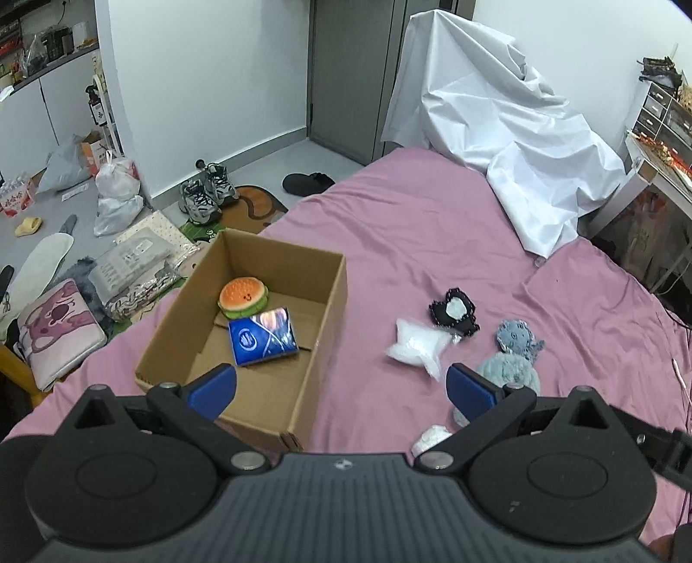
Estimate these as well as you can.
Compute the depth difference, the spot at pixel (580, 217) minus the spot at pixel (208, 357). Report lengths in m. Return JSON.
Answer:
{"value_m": 0.253}
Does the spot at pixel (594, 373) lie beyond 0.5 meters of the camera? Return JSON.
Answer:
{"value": false}
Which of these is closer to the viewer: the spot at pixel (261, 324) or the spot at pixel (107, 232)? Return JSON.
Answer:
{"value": "spot at pixel (261, 324)"}
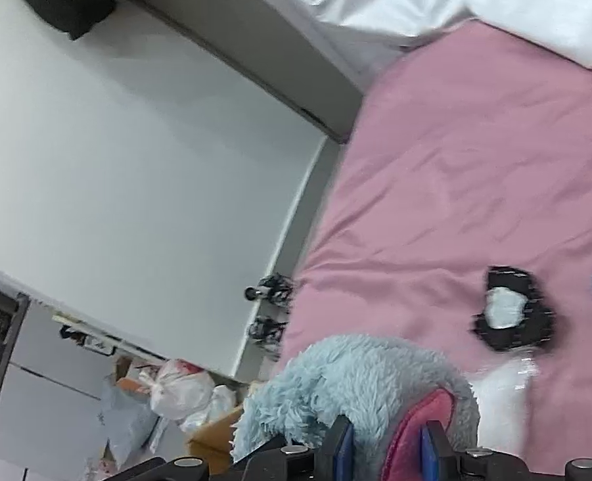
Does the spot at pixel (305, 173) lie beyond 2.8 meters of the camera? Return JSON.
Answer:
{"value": false}
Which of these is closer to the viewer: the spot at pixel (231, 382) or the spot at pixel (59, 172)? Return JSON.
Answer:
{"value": "spot at pixel (59, 172)"}
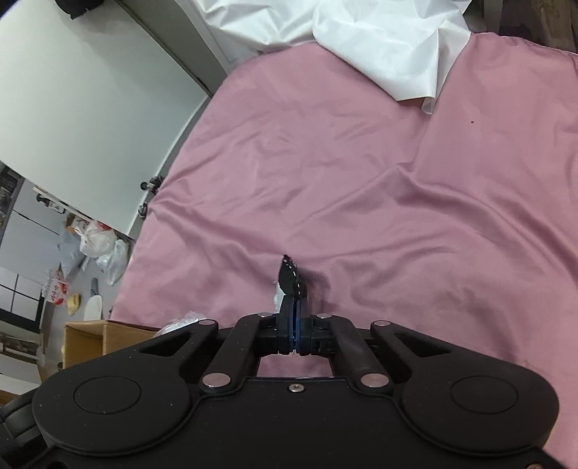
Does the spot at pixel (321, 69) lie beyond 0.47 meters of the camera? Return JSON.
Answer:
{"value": false}
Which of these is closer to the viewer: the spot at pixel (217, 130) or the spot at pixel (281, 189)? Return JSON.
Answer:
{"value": "spot at pixel (281, 189)"}
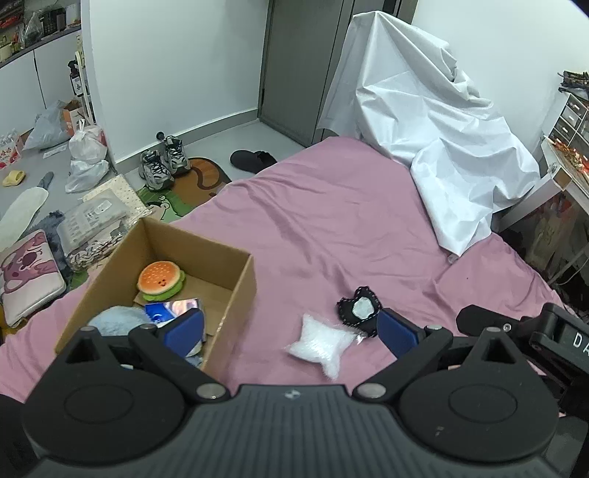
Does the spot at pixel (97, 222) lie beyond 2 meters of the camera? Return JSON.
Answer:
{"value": false}
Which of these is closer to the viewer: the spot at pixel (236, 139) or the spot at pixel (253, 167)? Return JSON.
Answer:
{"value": "spot at pixel (253, 167)"}
